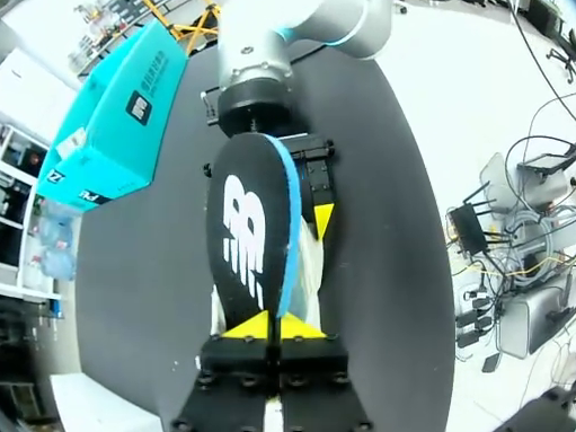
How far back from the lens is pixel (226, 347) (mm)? 76 mm
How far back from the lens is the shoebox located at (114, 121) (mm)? 280 mm
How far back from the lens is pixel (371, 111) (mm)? 295 mm
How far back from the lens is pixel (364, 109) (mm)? 298 mm
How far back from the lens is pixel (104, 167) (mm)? 288 mm
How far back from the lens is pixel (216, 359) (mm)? 70 mm
